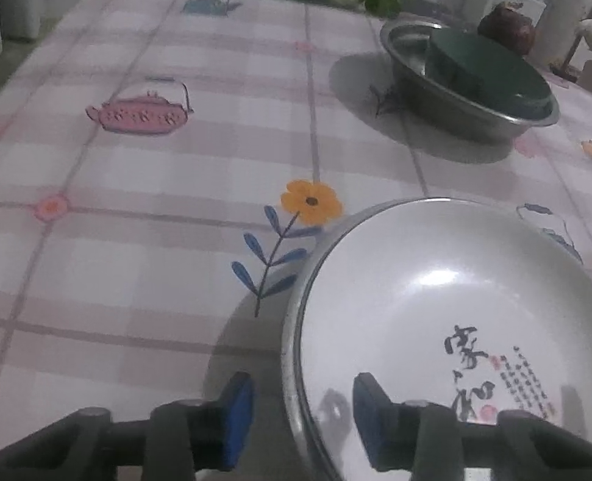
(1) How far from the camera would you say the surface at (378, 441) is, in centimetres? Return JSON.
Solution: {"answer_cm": 10.2}
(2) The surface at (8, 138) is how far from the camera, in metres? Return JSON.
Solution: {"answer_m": 0.262}
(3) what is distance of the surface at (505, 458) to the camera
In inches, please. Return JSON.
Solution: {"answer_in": 2.9}
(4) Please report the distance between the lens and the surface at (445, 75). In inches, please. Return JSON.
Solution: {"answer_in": 12.8}
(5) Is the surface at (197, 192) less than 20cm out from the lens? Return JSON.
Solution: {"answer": false}
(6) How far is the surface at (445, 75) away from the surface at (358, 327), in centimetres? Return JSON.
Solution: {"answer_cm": 23.0}
